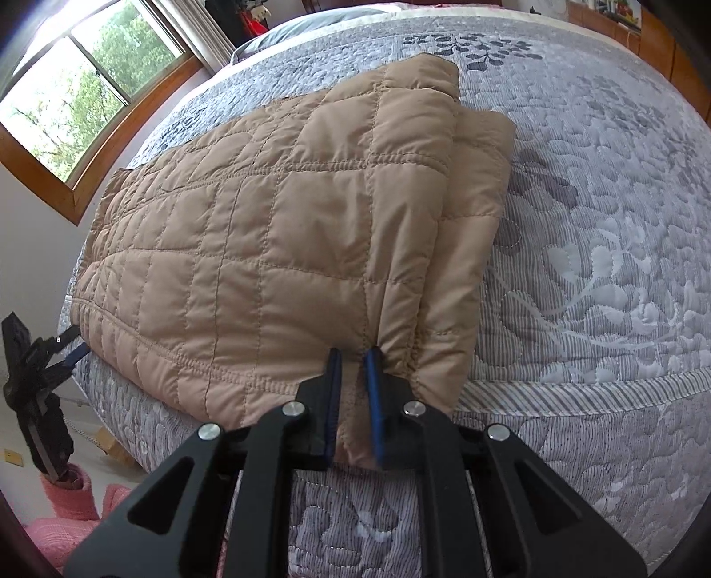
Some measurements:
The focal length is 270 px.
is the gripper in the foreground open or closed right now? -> it's slightly open, with a narrow gap between the two fingertips.
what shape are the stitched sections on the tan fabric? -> roughly square or rectangular
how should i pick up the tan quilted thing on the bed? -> pinch a fold of the fabric firmly and lift it slowly so it doesn't slip or come unfolded.
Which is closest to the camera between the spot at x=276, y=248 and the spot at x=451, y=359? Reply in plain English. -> The nearer one is the spot at x=451, y=359.
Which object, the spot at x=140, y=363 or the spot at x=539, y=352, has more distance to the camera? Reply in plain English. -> The spot at x=140, y=363 is the farther one.
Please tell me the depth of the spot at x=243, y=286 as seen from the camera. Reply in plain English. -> Estimated at 13.8 cm.
